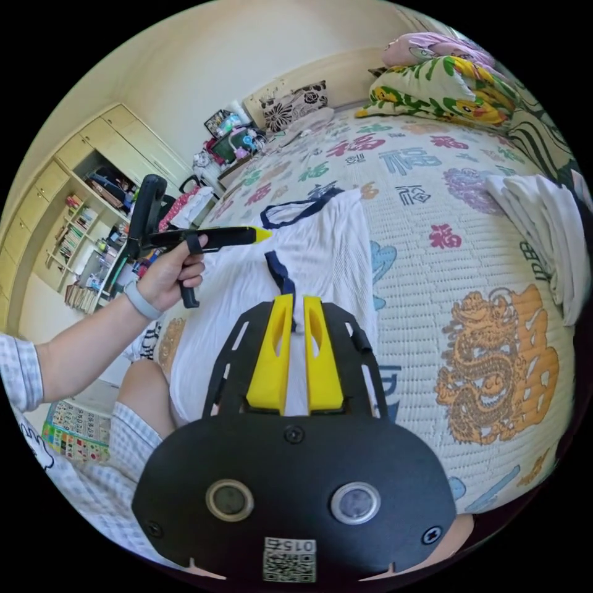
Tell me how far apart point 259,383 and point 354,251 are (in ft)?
0.772

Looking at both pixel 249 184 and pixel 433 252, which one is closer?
pixel 433 252

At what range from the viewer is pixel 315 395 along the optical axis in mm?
60

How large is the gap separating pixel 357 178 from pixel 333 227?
0.560ft

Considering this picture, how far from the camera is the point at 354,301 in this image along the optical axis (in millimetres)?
213

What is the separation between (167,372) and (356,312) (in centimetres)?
52.9

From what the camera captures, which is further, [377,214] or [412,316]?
[377,214]

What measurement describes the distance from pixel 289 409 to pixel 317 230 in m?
0.292

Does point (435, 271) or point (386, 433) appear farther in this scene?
point (435, 271)

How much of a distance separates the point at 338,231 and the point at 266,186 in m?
0.495

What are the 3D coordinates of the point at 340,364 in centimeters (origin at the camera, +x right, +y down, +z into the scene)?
(2.0, 2.8, 7.1)

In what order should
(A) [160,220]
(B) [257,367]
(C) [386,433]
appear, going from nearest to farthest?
(C) [386,433], (B) [257,367], (A) [160,220]

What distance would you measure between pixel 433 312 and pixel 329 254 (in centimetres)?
17.2

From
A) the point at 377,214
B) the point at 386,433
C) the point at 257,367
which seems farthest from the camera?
the point at 377,214

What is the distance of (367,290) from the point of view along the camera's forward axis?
0.691 feet

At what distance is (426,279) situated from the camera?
17.5 centimetres

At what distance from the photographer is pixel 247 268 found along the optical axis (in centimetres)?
37.2

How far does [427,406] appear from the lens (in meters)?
0.120

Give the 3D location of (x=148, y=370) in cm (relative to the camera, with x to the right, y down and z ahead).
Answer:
(-43.3, 21.1, 38.0)

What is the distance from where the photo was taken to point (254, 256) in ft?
1.251

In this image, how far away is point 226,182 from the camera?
1.611m

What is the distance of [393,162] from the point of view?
297 mm

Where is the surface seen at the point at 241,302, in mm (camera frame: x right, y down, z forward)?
(-104, 5, 329)
